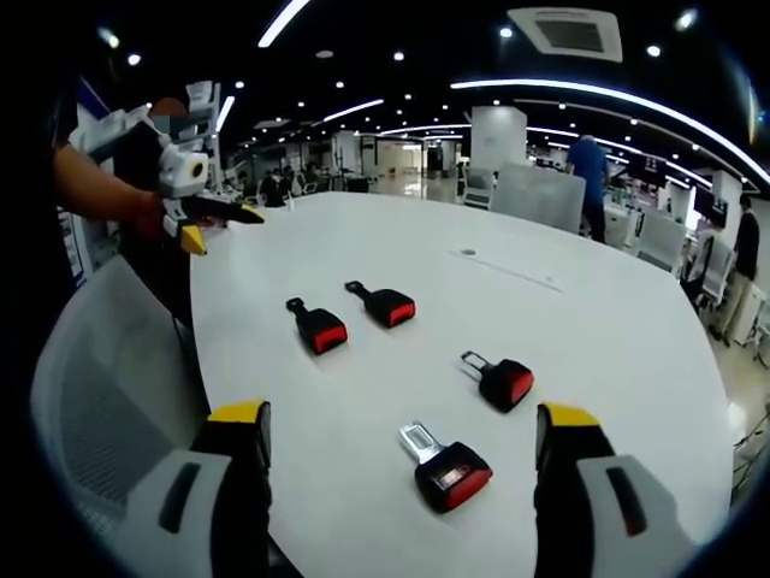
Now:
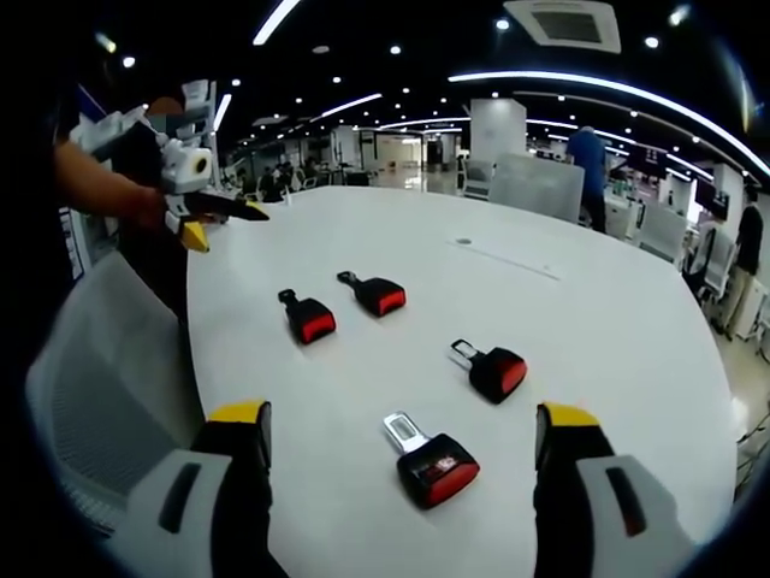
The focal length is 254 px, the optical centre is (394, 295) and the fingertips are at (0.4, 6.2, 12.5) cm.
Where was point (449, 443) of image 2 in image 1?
[464, 451]
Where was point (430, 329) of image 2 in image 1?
[439, 340]
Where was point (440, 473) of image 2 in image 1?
[457, 479]
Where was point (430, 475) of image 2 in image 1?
[447, 481]
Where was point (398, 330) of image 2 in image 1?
[409, 341]
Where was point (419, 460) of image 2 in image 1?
[436, 468]
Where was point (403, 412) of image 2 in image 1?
[419, 422]
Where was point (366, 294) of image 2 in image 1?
[375, 305]
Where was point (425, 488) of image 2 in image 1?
[443, 493]
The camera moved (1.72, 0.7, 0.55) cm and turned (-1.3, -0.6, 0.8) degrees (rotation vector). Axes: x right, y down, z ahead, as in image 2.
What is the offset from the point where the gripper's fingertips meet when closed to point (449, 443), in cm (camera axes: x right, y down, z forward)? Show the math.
In image 1: (464, 451)
Lens distortion: too large to triangulate
Depth by eye: about 16.1 cm
Right of the camera: about 4.0 cm
Down from the camera: about 10.9 cm
Offset = (right, down, depth) - fingertips = (4.0, 10.9, 16.1) - (0.4, 6.2, 12.5) = (3.6, 4.7, 3.6) cm
Between the fingers? no
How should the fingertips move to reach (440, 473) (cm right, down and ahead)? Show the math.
In image 1: (457, 479)
Lens distortion: too large to triangulate
Depth by eye: about 14.0 cm
Right of the camera: about 3.1 cm
Down from the camera: about 12.1 cm
Offset = (right, down, depth) - fingertips = (3.1, 12.1, 14.0) - (0.4, 6.2, 12.5) = (2.7, 5.9, 1.5) cm
Between the fingers? no
